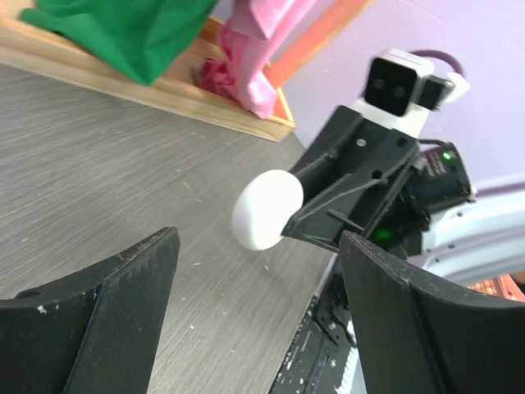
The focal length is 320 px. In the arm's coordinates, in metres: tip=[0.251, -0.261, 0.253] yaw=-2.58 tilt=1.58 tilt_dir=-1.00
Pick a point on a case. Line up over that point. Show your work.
Case: at (267, 210)
Going straight down, the gripper lands at: (89, 345)
Gap right in the picture ≈ 0.010 m
Gap up in the picture ≈ 0.022 m
Picture right, in the arm's axes = (cos(yaw), sin(yaw)) = (cos(-2.58), sin(-2.58)) = (-0.846, -0.533)
Picture up, in the arm's axes = (-sin(yaw), cos(yaw)) = (0.533, -0.846)
Move = gap right × picture right + gap up × picture up = 0.010 × (-0.846, -0.533) + 0.022 × (0.533, -0.846) = (0.003, -0.024) m
Target = tip + move = (0.251, -0.261) + (0.003, -0.024) = (0.254, -0.285) m
Distance to move = √(0.003² + (-0.024)²) = 0.024 m
Already lined up (within 0.02 m)? 0.024 ≥ 0.02, so no
